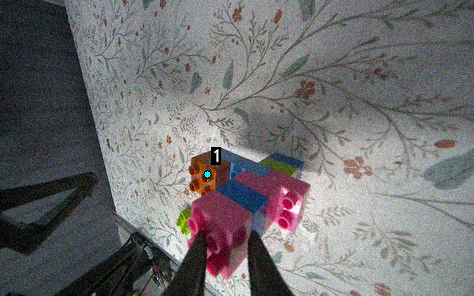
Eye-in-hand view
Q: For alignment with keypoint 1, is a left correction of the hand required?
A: yes
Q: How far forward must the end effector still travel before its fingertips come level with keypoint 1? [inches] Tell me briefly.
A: Roughly 2.0 in ahead of the tips.
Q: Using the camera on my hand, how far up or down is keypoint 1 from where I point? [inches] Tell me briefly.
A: Should be 0.2 in up.
